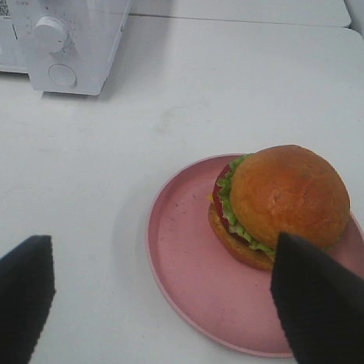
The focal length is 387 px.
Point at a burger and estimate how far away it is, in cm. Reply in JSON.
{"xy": [280, 201], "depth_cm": 31.6}
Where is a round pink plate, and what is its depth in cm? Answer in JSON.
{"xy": [181, 255], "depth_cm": 37.9}
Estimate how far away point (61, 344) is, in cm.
33.3
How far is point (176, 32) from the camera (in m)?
0.66
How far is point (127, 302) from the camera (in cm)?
35.7
